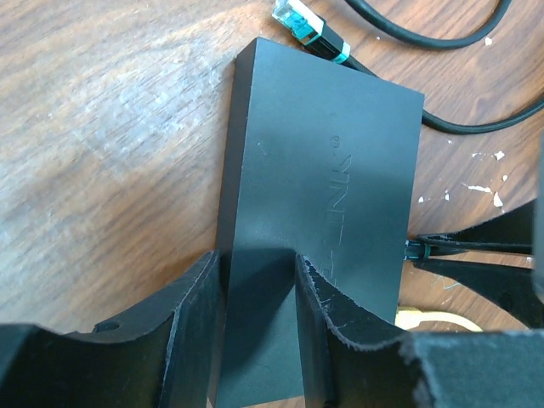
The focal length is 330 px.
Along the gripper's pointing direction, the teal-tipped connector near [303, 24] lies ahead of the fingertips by 0.088 metres.
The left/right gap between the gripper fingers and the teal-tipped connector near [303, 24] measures 0.021 metres right.
